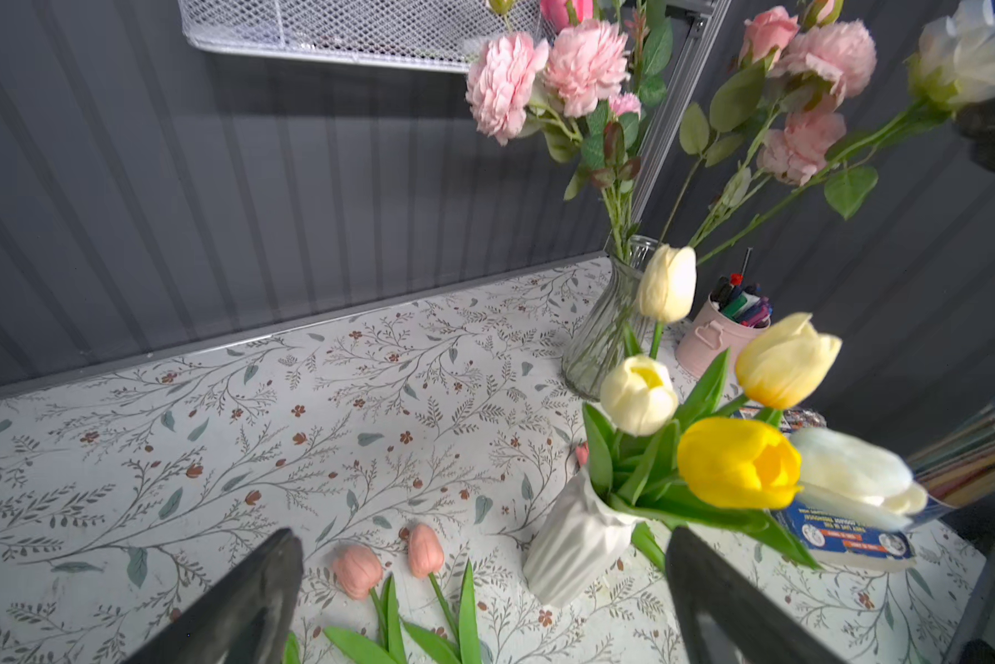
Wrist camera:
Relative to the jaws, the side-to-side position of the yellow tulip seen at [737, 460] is 0.095 metres to the right.
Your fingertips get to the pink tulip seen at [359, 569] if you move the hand 0.109 metres to the left, 0.243 metres down and 0.150 metres forward.
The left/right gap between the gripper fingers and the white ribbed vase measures 0.078 metres to the right.
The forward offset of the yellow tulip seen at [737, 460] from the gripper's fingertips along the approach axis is 0.041 metres.
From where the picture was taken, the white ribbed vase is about 0.276 metres away.
